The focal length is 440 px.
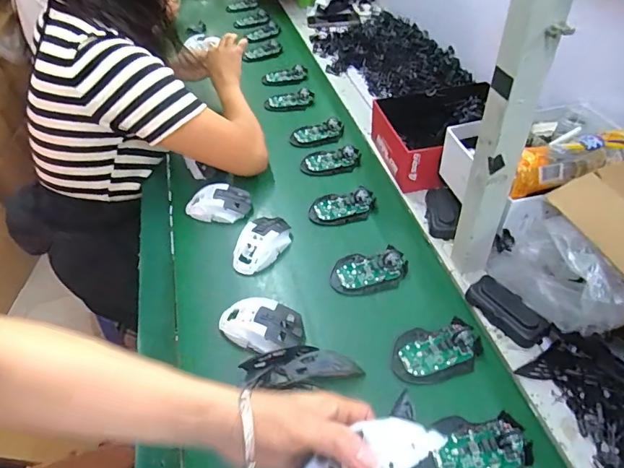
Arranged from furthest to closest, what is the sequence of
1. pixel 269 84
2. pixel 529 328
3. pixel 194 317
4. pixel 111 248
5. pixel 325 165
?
pixel 269 84, pixel 111 248, pixel 325 165, pixel 194 317, pixel 529 328

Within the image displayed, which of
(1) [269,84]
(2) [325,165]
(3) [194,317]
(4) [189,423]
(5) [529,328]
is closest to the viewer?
(4) [189,423]

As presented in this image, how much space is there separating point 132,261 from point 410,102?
0.666 metres

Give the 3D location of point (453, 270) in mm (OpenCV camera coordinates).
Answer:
(212, 55, 655)

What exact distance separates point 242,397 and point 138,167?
0.631 metres

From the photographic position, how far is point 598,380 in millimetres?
500

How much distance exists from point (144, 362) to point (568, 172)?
0.538 m

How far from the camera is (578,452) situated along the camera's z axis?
468mm

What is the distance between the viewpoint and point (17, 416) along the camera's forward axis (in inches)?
12.16

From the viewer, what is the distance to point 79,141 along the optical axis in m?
0.753

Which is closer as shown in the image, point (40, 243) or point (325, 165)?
point (325, 165)

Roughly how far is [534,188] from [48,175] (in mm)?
807

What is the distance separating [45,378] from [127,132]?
0.530 m

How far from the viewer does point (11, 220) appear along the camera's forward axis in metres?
0.925

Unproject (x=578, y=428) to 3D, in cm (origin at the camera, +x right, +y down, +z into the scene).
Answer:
(29.5, 21.6, 48.4)

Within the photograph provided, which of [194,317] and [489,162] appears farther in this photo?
[194,317]

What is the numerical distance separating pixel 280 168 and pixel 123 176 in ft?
0.965

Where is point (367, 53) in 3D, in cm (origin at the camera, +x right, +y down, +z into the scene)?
(14.1, -45.5, 110.4)

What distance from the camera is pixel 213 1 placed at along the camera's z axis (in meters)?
1.465

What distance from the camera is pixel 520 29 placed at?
0.400 metres

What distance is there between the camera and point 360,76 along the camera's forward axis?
3.484 ft

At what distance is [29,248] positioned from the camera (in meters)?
0.937

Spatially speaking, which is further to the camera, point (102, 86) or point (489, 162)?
point (102, 86)
